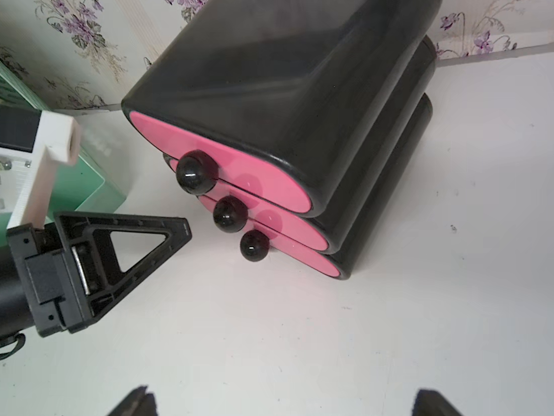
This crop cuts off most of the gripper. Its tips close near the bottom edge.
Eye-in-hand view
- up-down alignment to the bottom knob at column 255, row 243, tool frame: 8 cm down
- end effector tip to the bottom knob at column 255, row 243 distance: 23 cm
